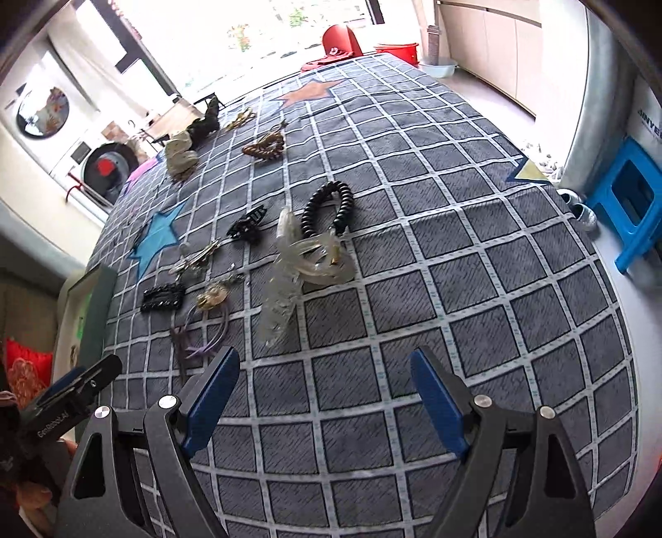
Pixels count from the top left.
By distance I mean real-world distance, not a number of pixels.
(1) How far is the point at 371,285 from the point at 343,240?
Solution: 4.3 cm
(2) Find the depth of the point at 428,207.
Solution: 17.6 cm
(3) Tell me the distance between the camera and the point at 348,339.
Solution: 15.3 cm
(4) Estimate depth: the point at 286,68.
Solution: 157.5 cm
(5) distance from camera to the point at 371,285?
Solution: 16.3 cm
